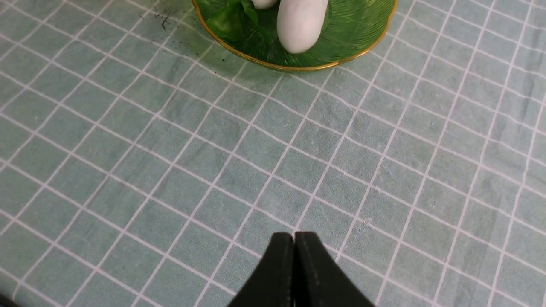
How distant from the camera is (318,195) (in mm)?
397

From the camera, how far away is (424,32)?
498mm

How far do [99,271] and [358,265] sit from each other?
0.239 meters

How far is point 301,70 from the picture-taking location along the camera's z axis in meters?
0.416

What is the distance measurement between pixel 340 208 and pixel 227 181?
0.119 meters

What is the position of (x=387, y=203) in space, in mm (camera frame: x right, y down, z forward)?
(109, 44, 397)

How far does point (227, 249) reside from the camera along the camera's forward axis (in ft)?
1.210

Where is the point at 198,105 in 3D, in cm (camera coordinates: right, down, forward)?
(-9.3, -6.2, 43.0)

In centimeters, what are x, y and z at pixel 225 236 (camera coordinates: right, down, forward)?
(-5.4, 7.4, 37.3)

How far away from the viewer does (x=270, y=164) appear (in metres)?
0.408

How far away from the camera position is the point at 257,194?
15.43 inches

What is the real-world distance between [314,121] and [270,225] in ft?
0.428

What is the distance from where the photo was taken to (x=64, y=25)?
0.467 metres

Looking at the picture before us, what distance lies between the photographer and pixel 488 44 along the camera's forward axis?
1.629 feet

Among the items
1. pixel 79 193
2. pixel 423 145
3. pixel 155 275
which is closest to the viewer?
pixel 155 275

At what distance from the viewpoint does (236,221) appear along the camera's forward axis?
14.93 inches

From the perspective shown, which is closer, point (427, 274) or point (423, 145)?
point (427, 274)

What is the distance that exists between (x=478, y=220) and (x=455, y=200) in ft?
0.094

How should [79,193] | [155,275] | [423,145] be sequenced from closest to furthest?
1. [155,275]
2. [79,193]
3. [423,145]

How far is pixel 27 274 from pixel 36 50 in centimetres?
25.9

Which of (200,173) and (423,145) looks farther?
(423,145)

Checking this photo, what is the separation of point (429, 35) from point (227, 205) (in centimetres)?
33.7

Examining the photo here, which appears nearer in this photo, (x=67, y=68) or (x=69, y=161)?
(x=69, y=161)
